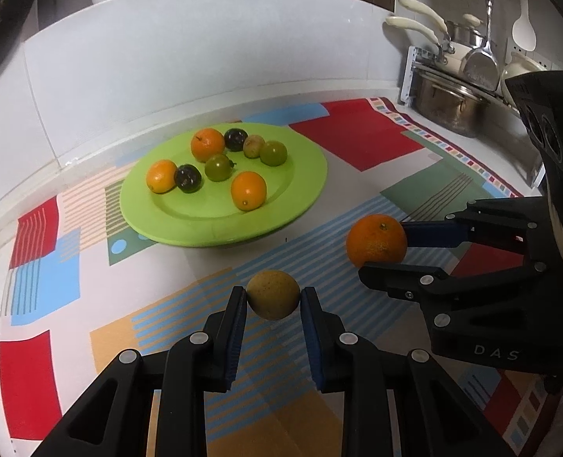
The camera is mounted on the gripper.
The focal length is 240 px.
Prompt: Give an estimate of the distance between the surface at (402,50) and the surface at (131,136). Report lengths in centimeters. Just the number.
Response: 62.0

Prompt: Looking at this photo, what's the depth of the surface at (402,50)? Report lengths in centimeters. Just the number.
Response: 41.9

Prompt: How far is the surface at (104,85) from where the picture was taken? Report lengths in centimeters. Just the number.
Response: 19.9

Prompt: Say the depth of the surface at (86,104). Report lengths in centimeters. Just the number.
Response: 19.7

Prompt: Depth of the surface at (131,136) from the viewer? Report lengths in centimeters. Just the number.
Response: 25.9

